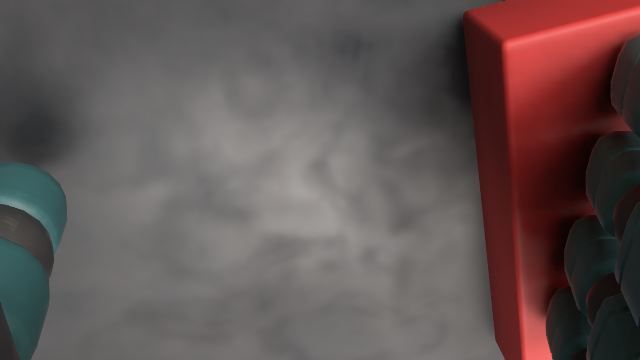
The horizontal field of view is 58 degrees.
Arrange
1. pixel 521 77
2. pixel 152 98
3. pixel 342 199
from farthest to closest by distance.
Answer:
pixel 342 199 → pixel 152 98 → pixel 521 77

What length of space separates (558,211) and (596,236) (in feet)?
0.051

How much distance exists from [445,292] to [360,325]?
0.038 meters

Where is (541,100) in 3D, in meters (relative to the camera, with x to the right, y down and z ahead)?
(0.062, -0.022, 0.160)

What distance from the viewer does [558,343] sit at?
181 mm

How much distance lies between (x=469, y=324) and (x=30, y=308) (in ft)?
0.596

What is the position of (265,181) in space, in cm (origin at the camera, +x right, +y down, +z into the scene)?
(-1.9, 0.1, 20.5)

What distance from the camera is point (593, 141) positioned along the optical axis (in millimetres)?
169

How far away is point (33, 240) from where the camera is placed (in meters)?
0.145

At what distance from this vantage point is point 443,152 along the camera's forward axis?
20.6cm

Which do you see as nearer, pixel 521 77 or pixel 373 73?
pixel 521 77

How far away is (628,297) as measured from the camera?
13.0cm

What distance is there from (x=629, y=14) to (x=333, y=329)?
16.0cm

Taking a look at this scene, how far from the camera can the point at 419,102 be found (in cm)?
19.5

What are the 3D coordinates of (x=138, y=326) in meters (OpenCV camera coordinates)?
(-0.073, 0.059, 0.232)

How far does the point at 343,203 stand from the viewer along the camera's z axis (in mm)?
213

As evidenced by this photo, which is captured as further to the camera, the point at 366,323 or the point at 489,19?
the point at 366,323

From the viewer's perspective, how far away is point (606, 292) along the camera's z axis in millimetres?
152

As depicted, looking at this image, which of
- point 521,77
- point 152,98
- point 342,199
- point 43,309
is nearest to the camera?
point 43,309

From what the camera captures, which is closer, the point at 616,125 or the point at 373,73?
the point at 616,125

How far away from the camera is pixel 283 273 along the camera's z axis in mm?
226
